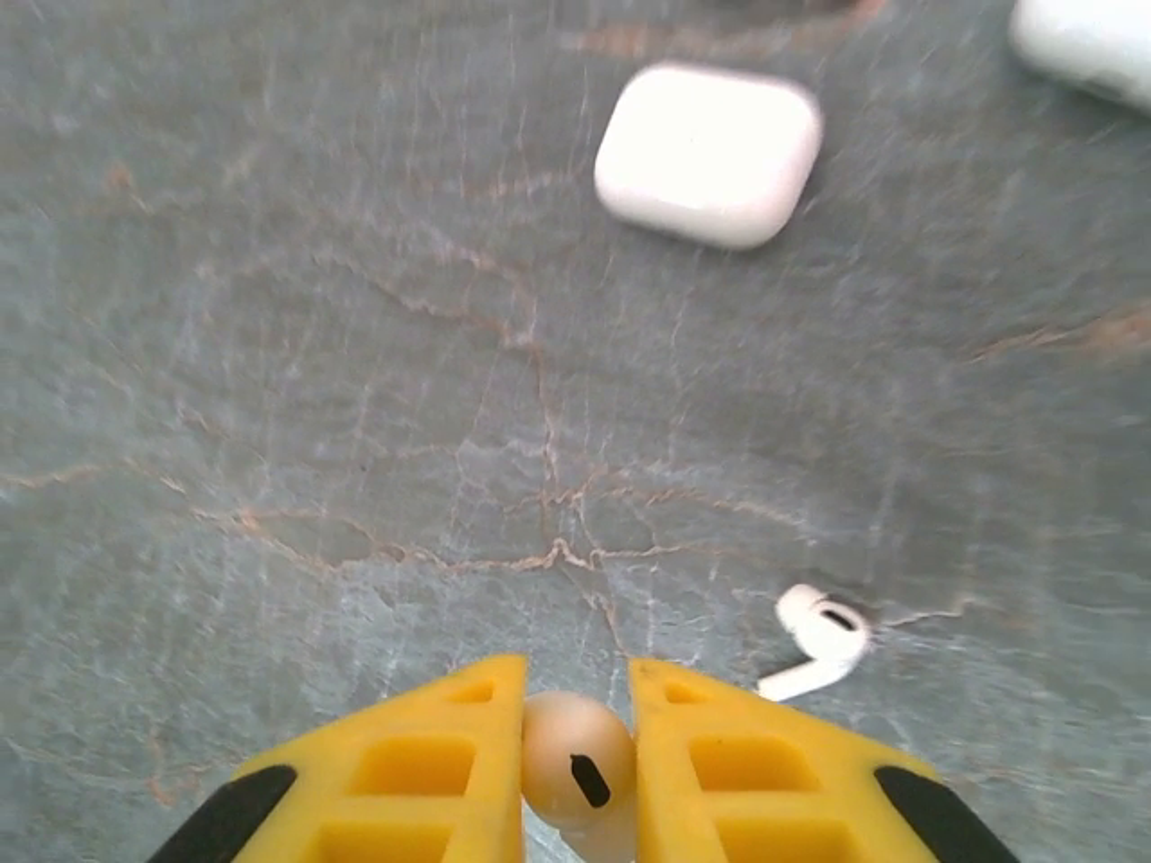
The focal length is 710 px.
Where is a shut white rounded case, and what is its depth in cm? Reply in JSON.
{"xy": [707, 153], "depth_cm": 18.7}
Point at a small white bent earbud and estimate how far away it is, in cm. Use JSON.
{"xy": [819, 639], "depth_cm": 16.6}
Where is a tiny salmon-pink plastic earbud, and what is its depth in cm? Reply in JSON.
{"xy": [579, 770], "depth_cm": 8.8}
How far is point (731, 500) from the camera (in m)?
0.190
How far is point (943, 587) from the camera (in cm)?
16.8
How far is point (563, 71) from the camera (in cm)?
23.2
